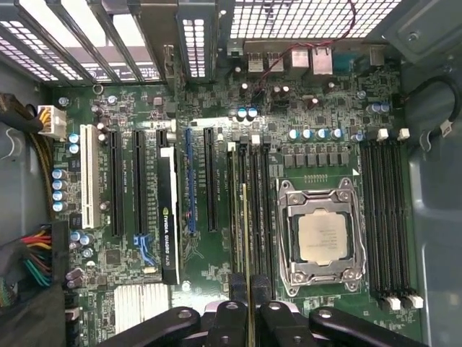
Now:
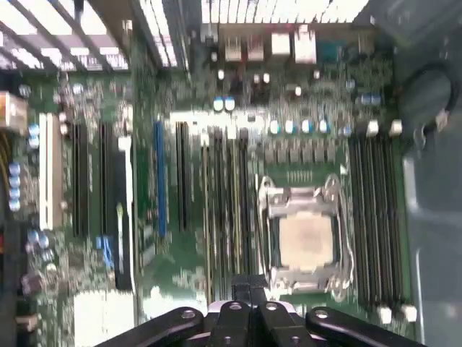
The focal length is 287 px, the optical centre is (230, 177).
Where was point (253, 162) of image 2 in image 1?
[273, 165]
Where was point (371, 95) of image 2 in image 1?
[380, 104]
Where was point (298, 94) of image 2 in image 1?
[315, 102]
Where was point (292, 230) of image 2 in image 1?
[310, 227]
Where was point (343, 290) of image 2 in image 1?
[356, 281]
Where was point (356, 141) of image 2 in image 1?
[367, 145]
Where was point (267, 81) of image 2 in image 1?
[286, 91]
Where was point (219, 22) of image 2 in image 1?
[245, 37]
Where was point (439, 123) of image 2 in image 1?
[444, 131]
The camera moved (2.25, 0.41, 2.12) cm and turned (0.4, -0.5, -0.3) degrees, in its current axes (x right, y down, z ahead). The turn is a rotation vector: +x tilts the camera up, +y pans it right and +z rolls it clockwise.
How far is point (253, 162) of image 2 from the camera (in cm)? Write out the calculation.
In image 1: (273, 165)
Lens distortion: small
Corrected for the turn = (273, 165) rotated by (-0.4, 0.5, 0.3) degrees = (276, 167)
Parallax in x = 276 − 253 = 23 px
Pixels from centre = 276 − 230 = 46 px
Depth = (focal length × move right − pixels from centre × move ahead) / parallax = (287 × 2.25 − 46 × 2.12) / 23 = (645.75 − 97.52) / 23 = 548.23 / 23 = 23.8 cm
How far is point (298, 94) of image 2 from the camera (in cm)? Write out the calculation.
In image 1: (315, 102)
Lens distortion: small
Corrected for the turn = (315, 102) rotated by (-0.4, 0.5, 0.3) degrees = (318, 104)
Parallax in x = 318 − 298 = 20 px
Pixels from centre = 318 − 230 = 88 px
Depth = (focal length × move right − pixels from centre × move ahead) / parallax = (287 × 2.25 − 88 × 2.12) / 20 = (645.75 − 186.56) / 20 = 459.19 / 20 = 23.0 cm
